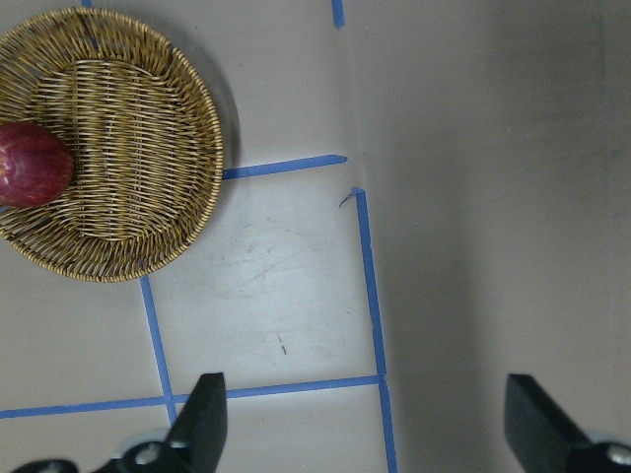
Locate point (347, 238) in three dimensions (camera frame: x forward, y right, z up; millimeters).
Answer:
(463, 28, -3)

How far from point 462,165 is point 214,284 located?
28.0 cm

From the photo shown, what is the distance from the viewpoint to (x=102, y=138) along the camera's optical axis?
0.453m

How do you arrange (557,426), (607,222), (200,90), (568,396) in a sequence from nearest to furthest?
1. (557,426)
2. (200,90)
3. (607,222)
4. (568,396)

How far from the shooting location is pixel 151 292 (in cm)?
48.4

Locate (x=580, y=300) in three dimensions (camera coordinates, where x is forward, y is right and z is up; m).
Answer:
(0.458, 0.262, -0.065)

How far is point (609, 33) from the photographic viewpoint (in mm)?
414

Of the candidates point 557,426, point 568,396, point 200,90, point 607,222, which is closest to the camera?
point 557,426

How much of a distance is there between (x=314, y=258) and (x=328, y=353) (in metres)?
0.104

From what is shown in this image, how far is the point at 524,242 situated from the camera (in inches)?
17.85

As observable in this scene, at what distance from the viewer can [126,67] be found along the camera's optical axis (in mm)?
439

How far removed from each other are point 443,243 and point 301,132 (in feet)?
0.590

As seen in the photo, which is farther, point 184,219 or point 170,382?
point 170,382

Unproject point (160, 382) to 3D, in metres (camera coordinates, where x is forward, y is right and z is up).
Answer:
(0.502, -0.176, -0.162)

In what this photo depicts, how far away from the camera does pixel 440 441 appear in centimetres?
49.5

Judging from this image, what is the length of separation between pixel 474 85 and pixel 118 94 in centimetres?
34.3

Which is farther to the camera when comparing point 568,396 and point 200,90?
point 568,396

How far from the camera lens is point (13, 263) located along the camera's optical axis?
48.7 cm

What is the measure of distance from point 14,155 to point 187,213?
15.3cm

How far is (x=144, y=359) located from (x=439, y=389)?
320 mm

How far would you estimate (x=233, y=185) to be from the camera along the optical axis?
0.461 metres

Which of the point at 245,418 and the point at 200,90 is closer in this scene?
the point at 200,90

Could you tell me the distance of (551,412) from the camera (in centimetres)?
12.1
